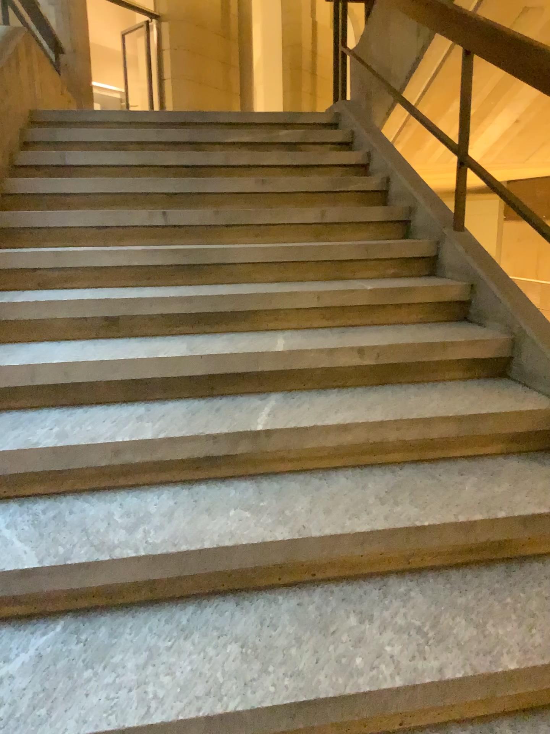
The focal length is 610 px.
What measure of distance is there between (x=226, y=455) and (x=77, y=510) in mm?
418

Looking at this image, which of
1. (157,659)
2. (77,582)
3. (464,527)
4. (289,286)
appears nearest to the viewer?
(157,659)

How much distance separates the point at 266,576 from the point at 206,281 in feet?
4.43

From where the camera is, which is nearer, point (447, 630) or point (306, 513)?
point (447, 630)

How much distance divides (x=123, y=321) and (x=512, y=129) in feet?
10.00

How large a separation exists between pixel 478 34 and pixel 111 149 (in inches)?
81.1

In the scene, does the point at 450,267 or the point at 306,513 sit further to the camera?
the point at 450,267

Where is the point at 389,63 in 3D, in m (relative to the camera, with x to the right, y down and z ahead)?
(0.69, -1.77, 3.64)

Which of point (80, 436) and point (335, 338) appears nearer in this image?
point (80, 436)

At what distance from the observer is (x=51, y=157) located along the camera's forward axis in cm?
324

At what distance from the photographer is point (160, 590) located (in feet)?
4.72

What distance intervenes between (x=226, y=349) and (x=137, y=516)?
68 centimetres

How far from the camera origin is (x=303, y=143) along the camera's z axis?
3842 millimetres

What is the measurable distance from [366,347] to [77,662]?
130 centimetres

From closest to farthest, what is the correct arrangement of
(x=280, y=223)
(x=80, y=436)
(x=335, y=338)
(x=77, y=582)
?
1. (x=77, y=582)
2. (x=80, y=436)
3. (x=335, y=338)
4. (x=280, y=223)

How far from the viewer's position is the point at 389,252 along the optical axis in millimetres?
2639

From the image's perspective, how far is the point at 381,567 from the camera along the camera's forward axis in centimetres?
151

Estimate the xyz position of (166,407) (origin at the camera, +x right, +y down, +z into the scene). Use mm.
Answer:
(-328, 147, 1849)

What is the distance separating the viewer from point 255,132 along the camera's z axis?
3910 millimetres

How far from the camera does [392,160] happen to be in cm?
330

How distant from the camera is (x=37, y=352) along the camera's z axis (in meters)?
1.93

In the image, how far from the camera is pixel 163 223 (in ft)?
9.14

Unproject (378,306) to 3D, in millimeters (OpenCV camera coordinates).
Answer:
(412, -206, 2402)
